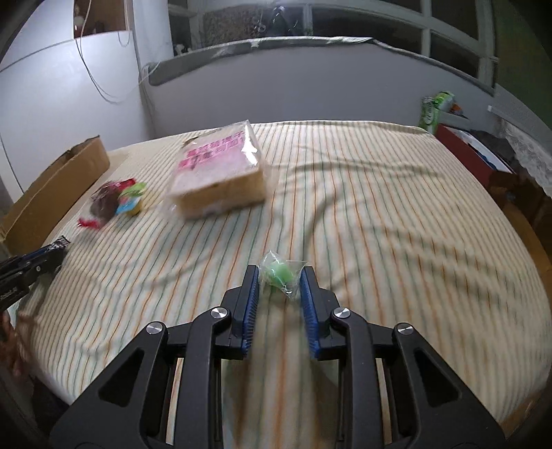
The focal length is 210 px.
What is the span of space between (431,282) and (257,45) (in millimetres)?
739

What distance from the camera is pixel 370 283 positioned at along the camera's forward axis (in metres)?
0.113

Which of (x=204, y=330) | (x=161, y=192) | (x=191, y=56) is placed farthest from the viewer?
(x=191, y=56)

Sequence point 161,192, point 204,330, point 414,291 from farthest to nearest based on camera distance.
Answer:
point 161,192, point 414,291, point 204,330

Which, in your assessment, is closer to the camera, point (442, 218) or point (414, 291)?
point (414, 291)

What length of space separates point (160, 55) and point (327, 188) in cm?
100.2

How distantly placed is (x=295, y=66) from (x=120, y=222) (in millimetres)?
668

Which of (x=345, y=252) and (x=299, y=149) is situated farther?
(x=299, y=149)

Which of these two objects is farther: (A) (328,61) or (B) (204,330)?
(A) (328,61)

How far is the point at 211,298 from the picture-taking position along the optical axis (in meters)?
0.116

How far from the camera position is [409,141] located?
0.251 meters

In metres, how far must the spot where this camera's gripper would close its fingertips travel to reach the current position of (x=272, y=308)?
0.024

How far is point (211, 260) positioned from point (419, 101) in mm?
869

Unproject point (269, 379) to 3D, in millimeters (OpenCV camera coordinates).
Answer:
(-3, 77, 80)

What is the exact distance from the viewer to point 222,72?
1.907 feet

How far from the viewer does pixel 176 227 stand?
6.40 inches

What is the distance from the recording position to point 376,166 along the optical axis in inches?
8.22

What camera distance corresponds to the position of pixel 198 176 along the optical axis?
162mm

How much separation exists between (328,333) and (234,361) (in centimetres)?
5.3

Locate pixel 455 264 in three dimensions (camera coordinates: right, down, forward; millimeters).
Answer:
(129, 33, 109)

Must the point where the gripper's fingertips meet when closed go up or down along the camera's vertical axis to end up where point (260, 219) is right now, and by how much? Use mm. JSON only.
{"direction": "up", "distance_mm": 36}

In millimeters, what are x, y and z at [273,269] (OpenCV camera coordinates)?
(-2, 30, 122)

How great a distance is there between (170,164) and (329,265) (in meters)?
0.235

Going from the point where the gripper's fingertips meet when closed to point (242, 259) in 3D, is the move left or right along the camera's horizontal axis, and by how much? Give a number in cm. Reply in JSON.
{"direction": "left", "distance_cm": 2.3}

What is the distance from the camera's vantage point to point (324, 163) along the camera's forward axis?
0.704 feet

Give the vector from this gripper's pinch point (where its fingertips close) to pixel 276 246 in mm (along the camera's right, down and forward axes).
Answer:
(-1, -18, 12)

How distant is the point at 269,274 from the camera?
0.392ft
